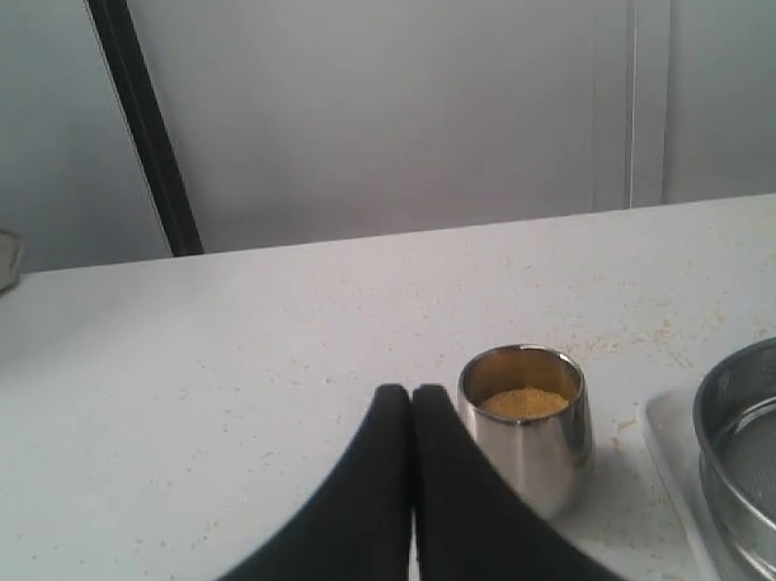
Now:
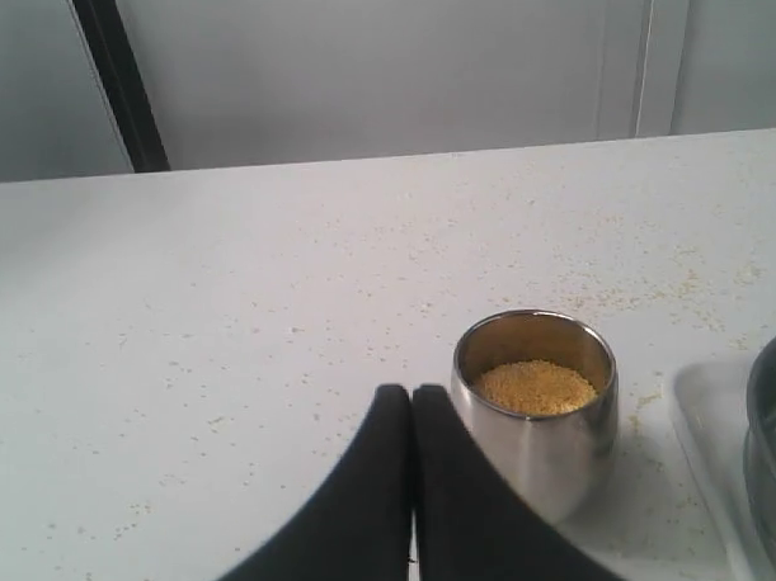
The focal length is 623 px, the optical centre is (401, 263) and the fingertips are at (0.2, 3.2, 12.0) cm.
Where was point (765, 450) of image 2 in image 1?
[707, 449]
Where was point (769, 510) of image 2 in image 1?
[718, 500]
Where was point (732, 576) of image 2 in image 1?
[690, 553]
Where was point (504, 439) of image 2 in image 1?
[502, 444]
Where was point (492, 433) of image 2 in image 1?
[492, 440]
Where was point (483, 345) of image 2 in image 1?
[483, 375]
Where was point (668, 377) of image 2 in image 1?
[642, 404]
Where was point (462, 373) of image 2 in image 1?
[468, 396]
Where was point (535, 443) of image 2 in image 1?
[525, 444]
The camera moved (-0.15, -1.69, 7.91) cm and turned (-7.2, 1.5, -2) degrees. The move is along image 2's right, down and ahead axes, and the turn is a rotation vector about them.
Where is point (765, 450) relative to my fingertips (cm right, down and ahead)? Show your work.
Match in image 1: (707, 449)
Lens distortion: small
With the camera's turn undone = (707, 449) rotated by (7.2, -1.5, 2) degrees = (673, 374)
Parallax in x = 673 − 765 = -92 px
Pixels from centre = 673 − 401 = 272 px
Depth = (focal length × move right − pixels from centre × move ahead) ÷ parallax = (623 × (-0.15) − 272 × 7.91) ÷ (-92) = (-93.45 − 2151.52) ÷ (-92) = -2244.97 ÷ (-92) = 24.4 cm
Right of the camera ≈ 14.1 cm
Down from the camera ≈ 7.2 cm
Offset = (right, down, depth) − fingertips = (14.1, 7.2, 24.4) − (0.2, 3.2, 12.0) = (13.9, 4.0, 12.4) cm
Is that point where the fingertips would close? no
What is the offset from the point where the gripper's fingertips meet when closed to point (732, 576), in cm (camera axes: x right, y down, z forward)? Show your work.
Match in image 1: (690, 553)
Lens distortion: small
With the camera's turn undone = (690, 553) rotated by (7.2, -1.5, 2) degrees = (649, 469)
Parallax in y = 469 − 576 = -107 px
Pixels from centre = 469 − 263 = 206 px
Depth = (focal length × move down − pixels from centre × move ahead) ÷ parallax = (623 × (-1.69) − 206 × 7.91) ÷ (-107) = (-1052.87 − 1629.46) ÷ (-107) = -2682.33 ÷ (-107) = 25.1 cm
Right of the camera ≈ 13.2 cm
Down from the camera ≈ 12.4 cm
Offset = (right, down, depth) − fingertips = (13.2, 12.4, 25.1) − (0.2, 3.2, 12.0) = (13.0, 9.2, 13.1) cm
Is that point where the fingertips would close? no
